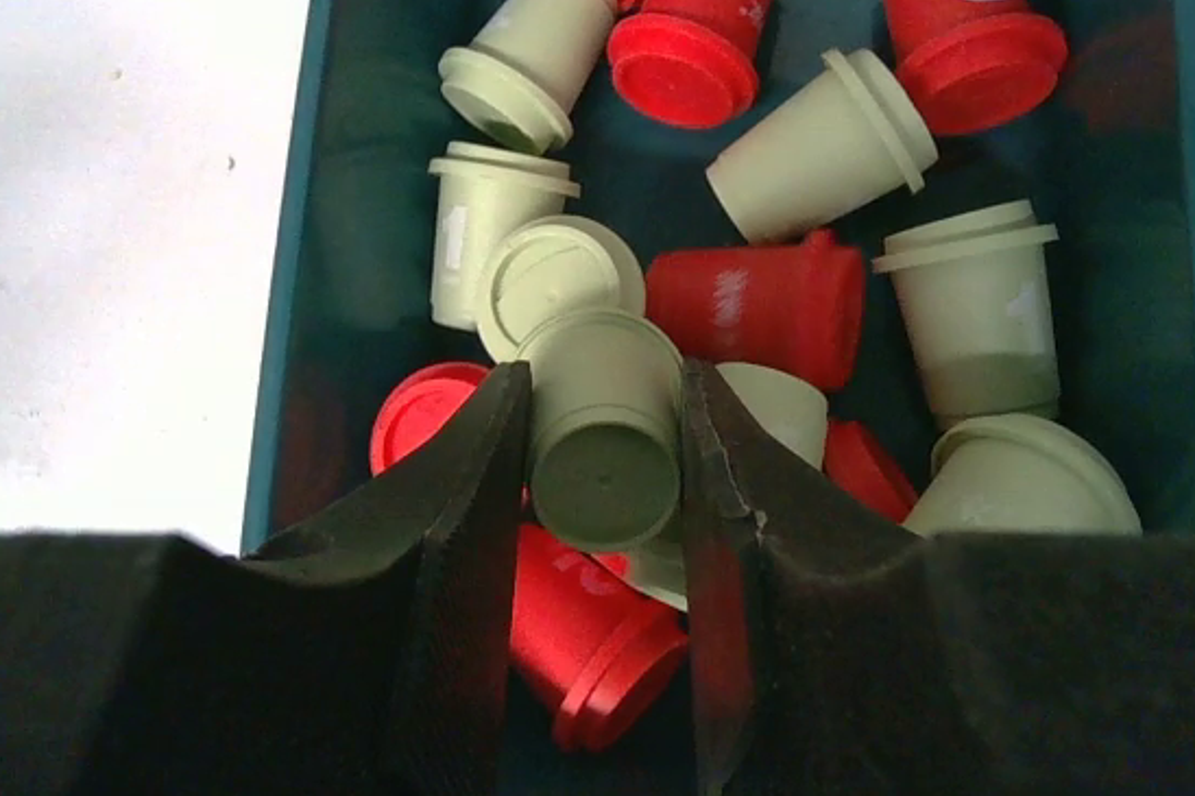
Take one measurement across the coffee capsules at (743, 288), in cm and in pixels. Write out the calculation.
Physical size ≈ 4.7 cm
Endpoints: (651, 264), (862, 320)
Size in pixels = √((862 - 651)² + (320 - 264)²) = 218 px
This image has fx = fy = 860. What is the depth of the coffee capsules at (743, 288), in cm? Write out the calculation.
Depth = focal length · physical size / size in pixels = 860 · 4.7 / 218 = 18.5 cm
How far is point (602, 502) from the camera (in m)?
0.124
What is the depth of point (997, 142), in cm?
20.1
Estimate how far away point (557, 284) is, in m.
0.178
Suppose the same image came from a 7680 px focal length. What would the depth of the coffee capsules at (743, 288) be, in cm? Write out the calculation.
Depth = focal length · physical size / size in pixels = 7680 · 4.7 / 218 = 165.6 cm
